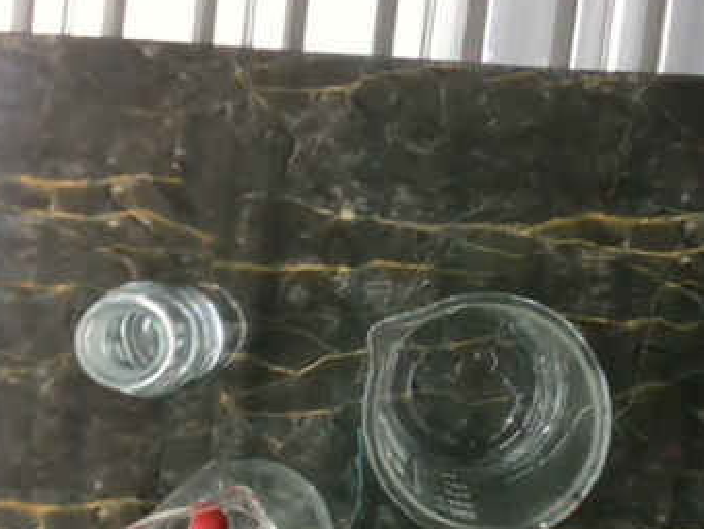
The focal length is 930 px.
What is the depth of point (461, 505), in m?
0.344
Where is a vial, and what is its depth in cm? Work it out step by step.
Position in the image: (157, 337)
Edges: (158, 284), (158, 395)
Size in pixels = 395 - 284 = 111 px
Physical size ≈ 4.3 cm
Distance from the camera = focal length × physical size / size in pixels = 930 × 4.3 / 111 = 36.0 cm
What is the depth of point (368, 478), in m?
0.419
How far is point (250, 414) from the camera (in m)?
0.417
